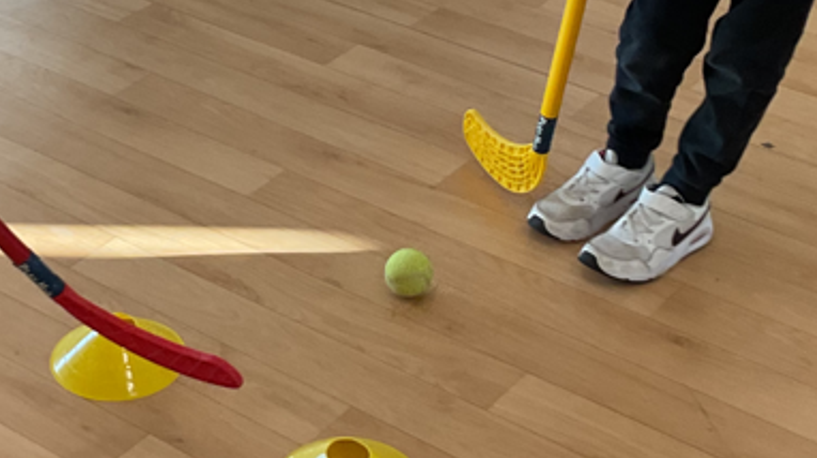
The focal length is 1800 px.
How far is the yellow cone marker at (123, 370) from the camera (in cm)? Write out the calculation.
Edges: (50, 353), (185, 345)
Real size across the view ≈ 15.6 cm
Apparent size = sqrt((185 - 50)^2 + (353 - 345)^2) = 135 px
Distance from the camera = focal length * real size / apparent size = 1800 * 15.6 / 135 = 208.0 cm
